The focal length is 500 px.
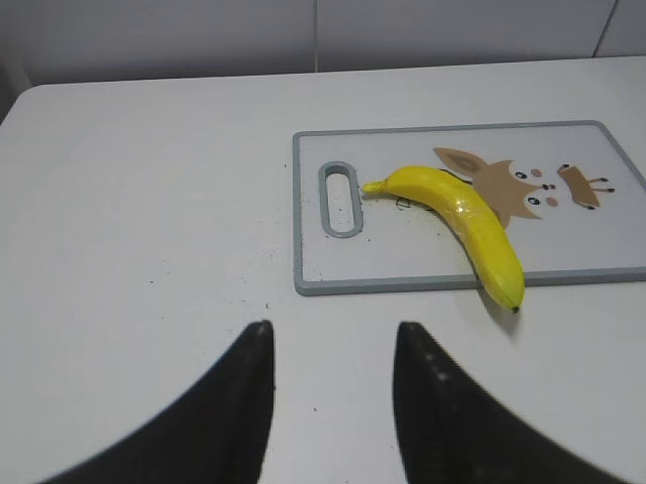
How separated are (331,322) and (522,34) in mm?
534

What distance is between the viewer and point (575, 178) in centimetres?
53.0

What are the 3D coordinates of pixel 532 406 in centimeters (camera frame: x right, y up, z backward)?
(15.3, -13.3, -36.6)

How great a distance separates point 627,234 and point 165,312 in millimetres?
431

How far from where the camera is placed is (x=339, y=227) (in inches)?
19.01

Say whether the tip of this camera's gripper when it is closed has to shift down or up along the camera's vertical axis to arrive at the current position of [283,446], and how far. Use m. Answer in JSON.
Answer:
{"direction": "down", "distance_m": 0.119}

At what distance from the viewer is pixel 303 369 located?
0.387 meters

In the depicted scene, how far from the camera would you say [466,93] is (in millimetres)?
653

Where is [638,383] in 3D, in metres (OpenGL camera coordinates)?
(0.238, -0.120, -0.379)

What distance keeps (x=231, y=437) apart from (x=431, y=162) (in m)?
0.501

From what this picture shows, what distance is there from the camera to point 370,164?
21.51 inches

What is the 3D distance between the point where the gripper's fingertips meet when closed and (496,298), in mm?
310

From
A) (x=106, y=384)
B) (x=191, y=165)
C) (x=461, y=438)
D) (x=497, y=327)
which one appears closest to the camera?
(x=461, y=438)

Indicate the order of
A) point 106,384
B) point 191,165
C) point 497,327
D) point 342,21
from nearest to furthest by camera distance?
point 106,384 → point 497,327 → point 191,165 → point 342,21

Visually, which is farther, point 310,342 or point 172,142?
point 172,142

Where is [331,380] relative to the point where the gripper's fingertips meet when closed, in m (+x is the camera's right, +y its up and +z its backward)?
(0.004, -0.084, -0.260)

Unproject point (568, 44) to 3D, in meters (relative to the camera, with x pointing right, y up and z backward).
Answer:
(0.356, 0.260, -0.726)

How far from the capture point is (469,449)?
0.069 meters

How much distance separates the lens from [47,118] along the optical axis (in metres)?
0.614

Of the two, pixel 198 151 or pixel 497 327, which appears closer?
pixel 497 327

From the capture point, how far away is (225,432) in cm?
7.4

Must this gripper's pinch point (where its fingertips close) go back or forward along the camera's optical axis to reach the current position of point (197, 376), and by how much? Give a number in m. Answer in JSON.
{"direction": "forward", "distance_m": 0.264}

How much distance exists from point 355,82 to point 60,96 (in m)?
0.385

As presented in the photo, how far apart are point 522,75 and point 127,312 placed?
1.902 ft

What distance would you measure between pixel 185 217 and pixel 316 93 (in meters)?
0.260

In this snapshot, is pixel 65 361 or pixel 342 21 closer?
pixel 65 361

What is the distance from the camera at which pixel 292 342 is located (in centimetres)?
40.3
